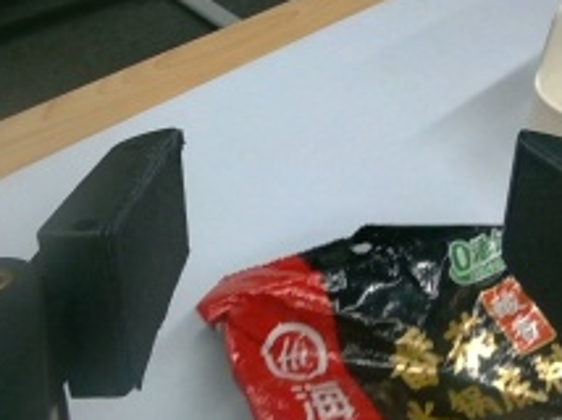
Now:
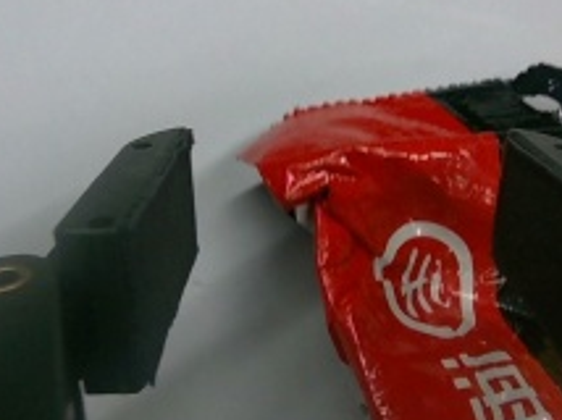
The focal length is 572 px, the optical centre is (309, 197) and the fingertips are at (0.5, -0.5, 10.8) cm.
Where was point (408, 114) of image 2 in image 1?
[283, 268]
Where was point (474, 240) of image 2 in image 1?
[316, 328]
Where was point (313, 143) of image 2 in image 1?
[226, 292]
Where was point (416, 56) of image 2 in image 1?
[299, 232]
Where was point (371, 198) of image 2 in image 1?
[250, 317]
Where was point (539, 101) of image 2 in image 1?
[361, 246]
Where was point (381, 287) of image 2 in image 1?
[264, 358]
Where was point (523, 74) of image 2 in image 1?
[357, 232]
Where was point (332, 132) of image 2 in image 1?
[237, 285]
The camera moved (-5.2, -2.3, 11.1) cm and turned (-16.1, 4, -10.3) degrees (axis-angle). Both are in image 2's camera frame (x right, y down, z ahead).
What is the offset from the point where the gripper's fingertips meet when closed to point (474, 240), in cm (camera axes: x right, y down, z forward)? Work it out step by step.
Same point in image 1: (316, 328)
Lens distortion: small
Without the rotation = (316, 328) rotated by (16.1, -4, 10.3) degrees = (268, 162)
Disparity in x = 268 - 474 = -206 px
Pixels from centre = 268 - 309 = -41 px
Depth = (focal length · move right - pixels from centre · move ahead) / disparity = (572 · (-5.2) - (-41) · 11.1) / (-206) = (-2974.4 - (-455.1)) / (-206) = -2519.3 / (-206) = 12.2 cm
Right of the camera = (x - centre x) · depth / focal length = (474 - 309) · 12.2 / 572 = 3.5 cm
Down from the camera = (y - centre y) · depth / focal length = (240 - 197) · 12.2 / 572 = 0.9 cm
From the fingertips = (right, down, depth) - fingertips = (3.5, 0.9, 12.2) - (0.5, -0.5, 10.8) = (3.0, 1.4, 1.4) cm
Between the fingers? maybe
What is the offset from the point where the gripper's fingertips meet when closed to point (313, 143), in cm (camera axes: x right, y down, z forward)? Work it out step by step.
Same point in image 1: (226, 292)
Lens distortion: small
Without the rotation = (226, 292) rotated by (16.1, -4, 10.3) degrees = (184, 111)
Disparity in x = 184 - 313 = -129 px
Pixels from centre = 184 - 309 = -125 px
Depth = (focal length · move right - pixels from centre · move ahead) / disparity = (572 · (-5.2) - (-125) · 11.1) / (-129) = (-2974.4 - (-1387.5)) / (-129) = -1586.9 / (-129) = 12.3 cm
Right of the camera = (x - centre x) · depth / focal length = (313 - 309) · 12.3 / 572 = 0.1 cm
Down from the camera = (y - centre y) · depth / focal length = (143 - 197) · 12.3 / 572 = -1.2 cm
From the fingertips = (right, down, depth) - fingertips = (0.1, -1.2, 12.3) - (0.5, -0.5, 10.8) = (-0.4, -0.7, 1.5) cm
Between the fingers? no
